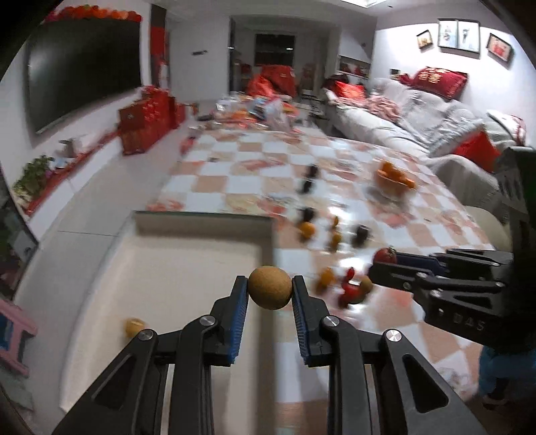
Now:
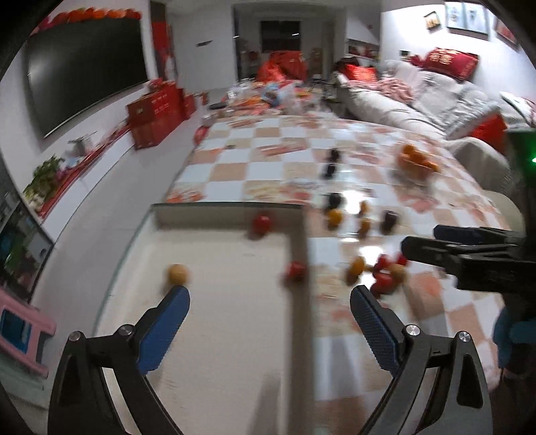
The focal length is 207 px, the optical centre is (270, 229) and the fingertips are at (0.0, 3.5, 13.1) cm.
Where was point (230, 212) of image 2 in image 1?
[206, 222]
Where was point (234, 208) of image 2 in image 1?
[209, 218]
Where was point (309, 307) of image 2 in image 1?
[274, 313]
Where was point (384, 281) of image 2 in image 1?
[353, 292]
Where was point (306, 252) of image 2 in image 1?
[275, 262]
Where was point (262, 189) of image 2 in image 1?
[239, 201]
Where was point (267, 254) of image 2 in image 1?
[239, 262]
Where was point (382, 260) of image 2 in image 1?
[351, 272]
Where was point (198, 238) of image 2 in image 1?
[175, 245]
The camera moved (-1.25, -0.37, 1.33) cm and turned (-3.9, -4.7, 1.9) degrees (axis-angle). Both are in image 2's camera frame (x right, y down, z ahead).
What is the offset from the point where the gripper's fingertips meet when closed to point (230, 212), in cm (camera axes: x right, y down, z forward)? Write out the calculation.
In image 1: (206, 222)
Lens distortion: small
Corrected for the turn = (206, 222) rotated by (3.9, 4.7, -1.9) degrees = (224, 210)
Disparity in x = 224 - 230 = -6 px, too small to triangulate
Estimated depth ≈ 25.5 cm
Right of the camera = (x - centre x) * depth / focal length = (230 - 270) * 25.5 / 207 = -4.9 cm
Down from the camera = (y - centre y) * depth / focal length = (212 - 229) * 25.5 / 207 = -2.1 cm
Offset = (right, down, depth) - fingertips = (-4.9, -2.1, 25.5) - (0.0, 3.5, 13.1) = (-4.9, -5.6, 12.4) cm
If I closed now, would that point be between the fingertips? no
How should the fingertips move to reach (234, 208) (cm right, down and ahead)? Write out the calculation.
In image 1: (209, 218)
Lens distortion: small
Corrected for the turn = (209, 218) rotated by (3.9, 4.7, -1.9) degrees = (226, 206)
Disparity in x = 226 - 234 = -8 px, too small to triangulate
Estimated depth ≈ 25.2 cm
Right of the camera = (x - centre x) * depth / focal length = (234 - 270) * 25.2 / 207 = -4.4 cm
Down from the camera = (y - centre y) * depth / focal length = (208 - 229) * 25.2 / 207 = -2.6 cm
Offset = (right, down, depth) - fingertips = (-4.4, -2.6, 25.2) - (0.0, 3.5, 13.1) = (-4.4, -6.1, 12.1) cm
If I closed now, would that point be between the fingertips? no
